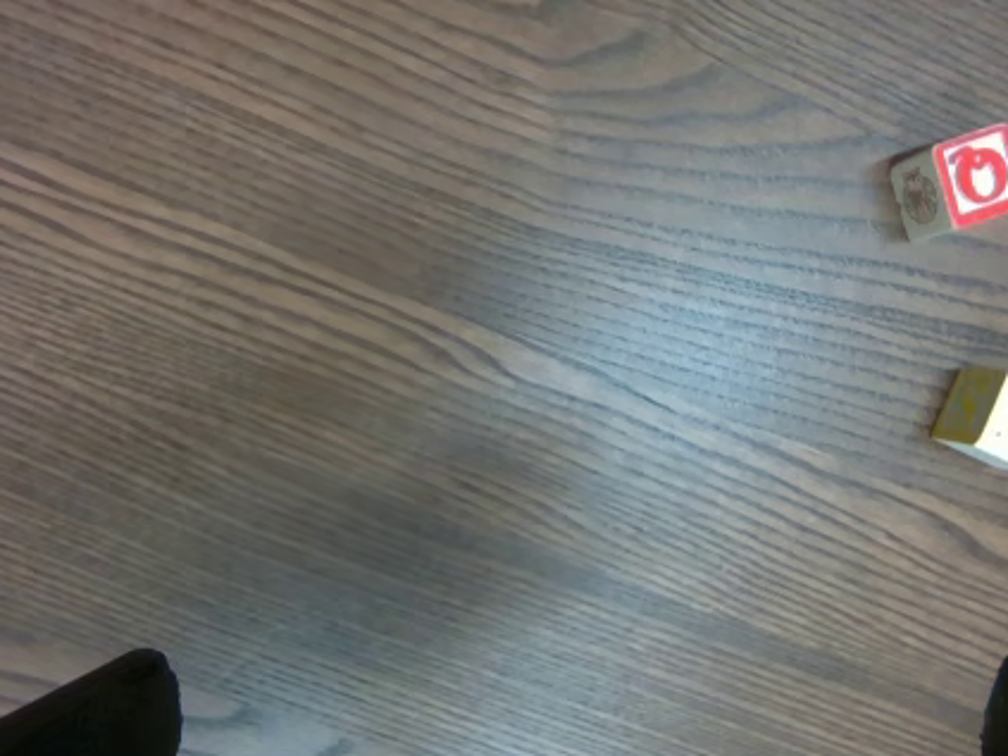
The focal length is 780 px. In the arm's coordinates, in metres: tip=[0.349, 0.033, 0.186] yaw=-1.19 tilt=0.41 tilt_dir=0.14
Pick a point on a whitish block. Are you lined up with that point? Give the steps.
Whitish block: at (1004, 418)
Where the gripper would land: (510, 484)
Offset right in the image: about 0.172 m
Offset up in the image: about 0.027 m
Image right, in the arm's axes = (cos(yaw), sin(yaw)) = (cos(-1.19), sin(-1.19)) = (0.372, -0.928)
Image up, in the arm's axes = (-sin(yaw), cos(yaw)) = (0.928, 0.372)
Move = offset right * image right + offset up * image up = 0.172 * (0.372, -0.928) + 0.027 * (0.928, 0.372) = (0.089, -0.150) m
Goal = tip + move = (0.349, 0.033) + (0.089, -0.150) = (0.438, -0.117) m
Length of the move = sqrt(0.089^2 + (-0.150)^2) = 0.174 m
Lined up (within 0.02 m)? 0.174 >= 0.02, so no
